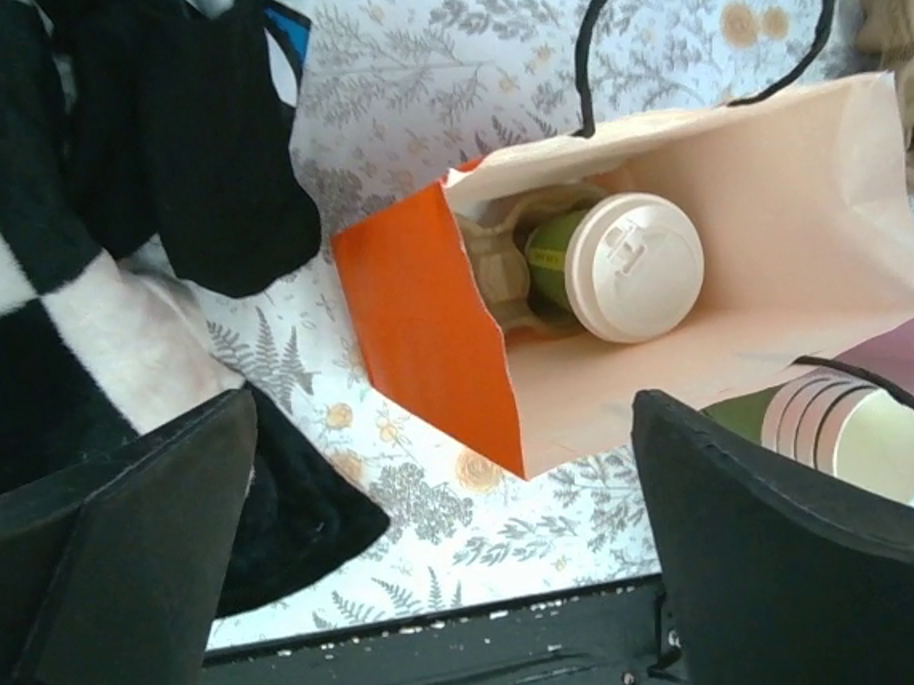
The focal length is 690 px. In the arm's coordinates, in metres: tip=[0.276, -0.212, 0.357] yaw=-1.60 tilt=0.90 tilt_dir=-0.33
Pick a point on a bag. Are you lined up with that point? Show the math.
Bag: pixel (777, 168)
Where the gripper would land if it went straight down: (276, 323)
Gap right in the picture ≈ 0.232 m
Gap up in the picture ≈ 0.086 m
Picture right, in the arm's axes = (cos(yaw), sin(yaw)) = (cos(-1.60), sin(-1.60)) = (-0.029, -1.000)
Picture up, in the arm's axes = (-sin(yaw), cos(yaw)) = (1.000, -0.029)
Move = gap right × picture right + gap up × picture up = 0.232 × (-0.029, -1.000) + 0.086 × (1.000, -0.029) = (0.079, -0.234) m
Goal = tip + move = (0.276, -0.212) + (0.079, -0.234) = (0.355, -0.446) m
Length of the move = √(0.079² + (-0.234)²) = 0.247 m
Lined up (within 0.02 m)? 0.247 ≥ 0.02, so no
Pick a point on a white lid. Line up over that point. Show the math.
White lid: pixel (636, 256)
Where the gripper would land if it went straight down: (276, 323)
Gap right in the picture ≈ 0.190 m
Gap up in the picture ≈ 0.043 m
Picture right, in the arm's axes = (cos(yaw), sin(yaw)) = (cos(-1.60), sin(-1.60)) = (-0.029, -1.000)
Picture up, in the arm's axes = (-sin(yaw), cos(yaw)) = (1.000, -0.029)
Move = gap right × picture right + gap up × picture up = 0.190 × (-0.029, -1.000) + 0.043 × (1.000, -0.029) = (0.037, -0.191) m
Goal = tip + move = (0.276, -0.212) + (0.037, -0.191) = (0.313, -0.403) m
Length of the move = √(0.037² + (-0.191)²) = 0.195 m
Lined up before moving (within 0.02 m)? 0.195 ≥ 0.02, so no
